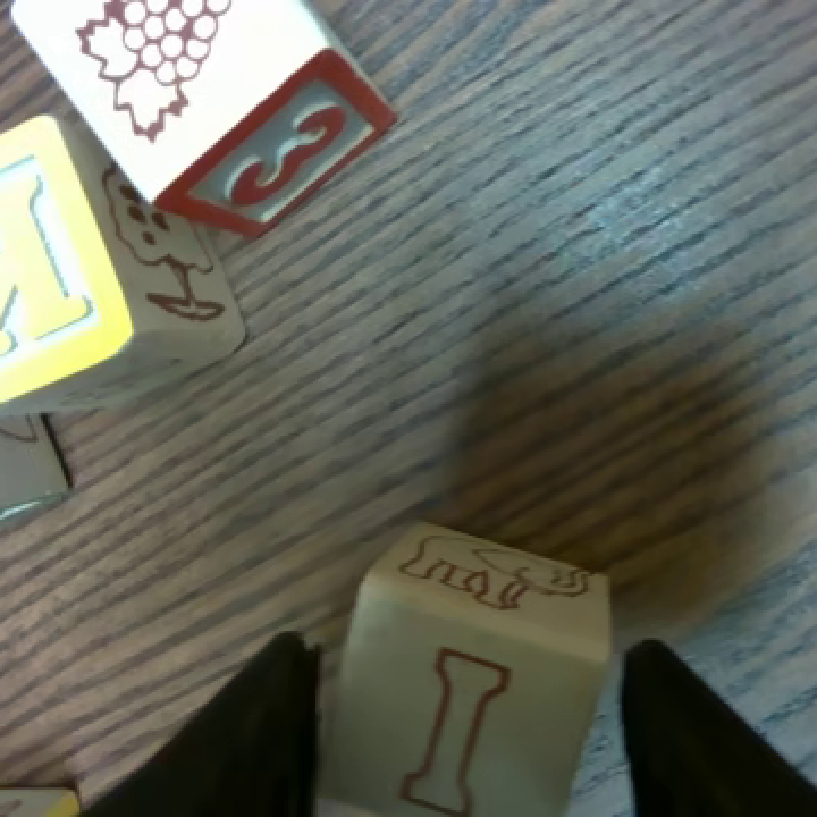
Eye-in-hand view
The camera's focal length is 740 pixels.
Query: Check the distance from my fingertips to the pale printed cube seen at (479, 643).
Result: approximately 16mm
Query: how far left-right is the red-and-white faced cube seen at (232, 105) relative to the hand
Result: 31mm to the left
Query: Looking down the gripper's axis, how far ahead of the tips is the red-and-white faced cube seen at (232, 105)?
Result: approximately 22mm
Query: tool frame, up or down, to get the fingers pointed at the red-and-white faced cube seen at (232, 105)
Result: up
